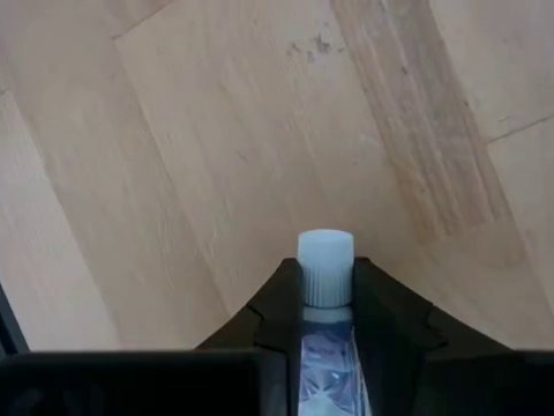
Q: Point <351, 127>: less than 20 cm from camera?
A: yes
Q: The white ribbed cap at <326, 264>: less than 20 cm from camera?
A: yes
Q: Point <478, 164>: less than 5 cm from camera?
A: no
